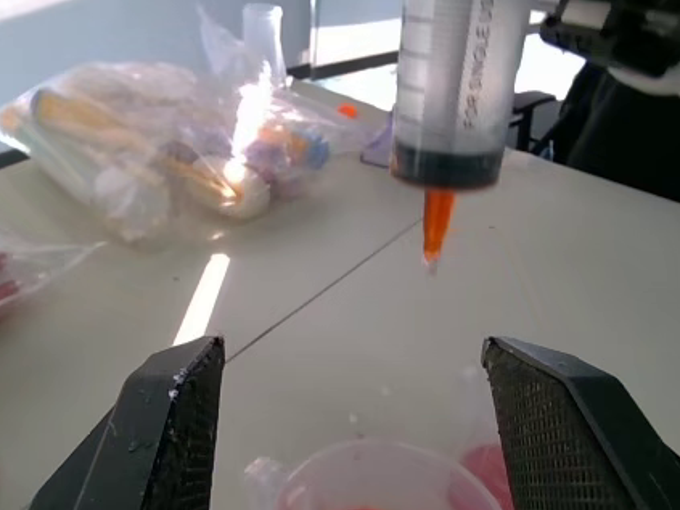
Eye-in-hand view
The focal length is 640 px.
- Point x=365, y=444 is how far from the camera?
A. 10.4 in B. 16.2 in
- A. 10.4 in
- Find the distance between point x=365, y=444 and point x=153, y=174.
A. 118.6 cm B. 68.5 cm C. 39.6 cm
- C. 39.6 cm
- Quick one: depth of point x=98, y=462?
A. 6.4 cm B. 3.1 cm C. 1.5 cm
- A. 6.4 cm
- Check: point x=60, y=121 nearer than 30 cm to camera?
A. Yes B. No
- B. No
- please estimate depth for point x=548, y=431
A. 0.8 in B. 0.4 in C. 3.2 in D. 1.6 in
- C. 3.2 in
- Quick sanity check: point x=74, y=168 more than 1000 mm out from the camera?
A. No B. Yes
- A. No
